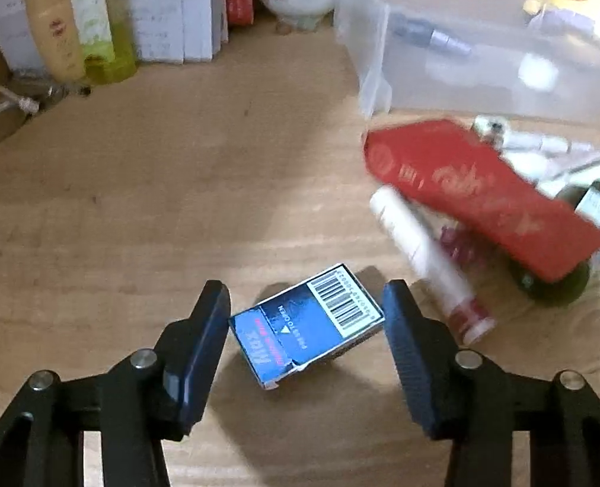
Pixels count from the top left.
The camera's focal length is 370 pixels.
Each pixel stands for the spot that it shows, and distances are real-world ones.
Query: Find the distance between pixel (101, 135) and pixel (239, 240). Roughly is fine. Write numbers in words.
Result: Fourteen centimetres.
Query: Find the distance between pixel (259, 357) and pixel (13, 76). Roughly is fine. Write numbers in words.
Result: Thirty-eight centimetres.
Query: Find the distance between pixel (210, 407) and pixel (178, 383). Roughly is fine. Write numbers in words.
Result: Six centimetres.
